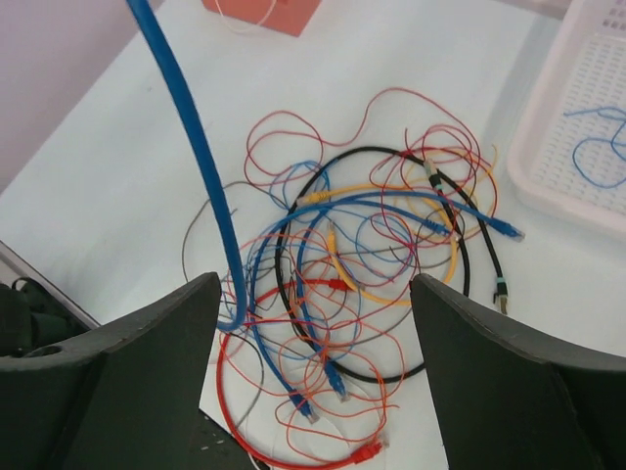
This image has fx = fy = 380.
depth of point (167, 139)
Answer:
approximately 0.584 m
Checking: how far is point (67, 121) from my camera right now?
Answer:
approximately 0.629 m
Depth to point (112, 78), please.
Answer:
approximately 0.641 m
